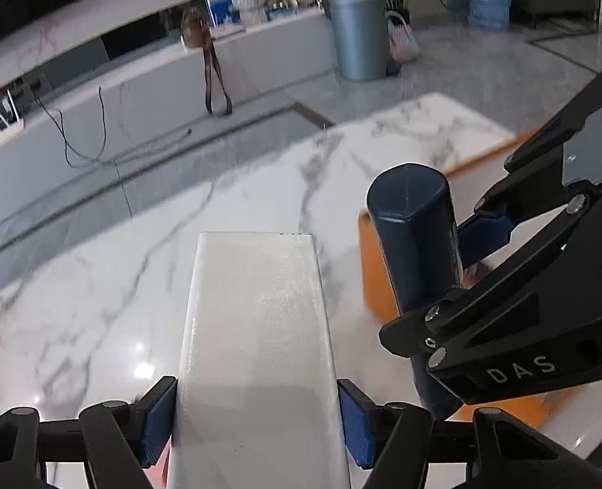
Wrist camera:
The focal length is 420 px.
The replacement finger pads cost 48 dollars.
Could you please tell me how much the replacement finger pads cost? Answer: They cost 48 dollars.
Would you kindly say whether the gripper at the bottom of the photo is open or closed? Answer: It is partly open, with its jaws on either side of a white rectangular object.
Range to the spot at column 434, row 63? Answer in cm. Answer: The camera sees the spot at column 434, row 63 at a depth of 183.0 cm.
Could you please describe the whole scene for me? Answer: A white table with grey marble veining fills much of the view, and a gripper at the bottom has its jaws on either side of a long white block-like object. On the right, another black gripper marked "DAS" holds a dark cylindrical object near something orange. In the background there are a grey tiled floor, a long white low cabinet, loose cables and a bluish-grey bin.
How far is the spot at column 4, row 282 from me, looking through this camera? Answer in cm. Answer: The range from the camera to the spot at column 4, row 282 is 117.8 cm.
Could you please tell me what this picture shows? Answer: The picture shows a gripper around a long white rectangular object above a white marble-patterned table, with a second black gripper holding a dark cylindrical object on the right.
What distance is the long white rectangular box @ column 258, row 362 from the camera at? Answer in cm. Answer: The long white rectangular box @ column 258, row 362 has a depth from the camera of 14.0 cm.
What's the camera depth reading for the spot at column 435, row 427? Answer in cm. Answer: The camera is separated from the spot at column 435, row 427 by 9.3 cm.
